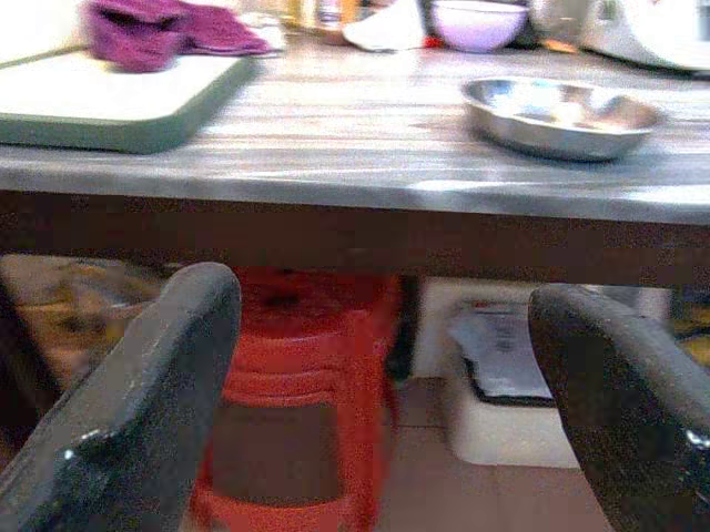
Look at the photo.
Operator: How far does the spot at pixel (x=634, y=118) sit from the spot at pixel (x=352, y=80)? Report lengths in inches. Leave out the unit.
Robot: 11.3
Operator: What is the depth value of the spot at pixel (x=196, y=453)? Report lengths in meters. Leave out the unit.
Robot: 0.076
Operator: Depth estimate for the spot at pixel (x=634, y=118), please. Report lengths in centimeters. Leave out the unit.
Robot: 36.7
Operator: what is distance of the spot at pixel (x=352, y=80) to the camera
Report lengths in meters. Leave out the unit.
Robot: 0.508
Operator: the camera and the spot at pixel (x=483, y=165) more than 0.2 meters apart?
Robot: yes
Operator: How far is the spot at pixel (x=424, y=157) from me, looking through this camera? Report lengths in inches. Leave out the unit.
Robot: 12.6
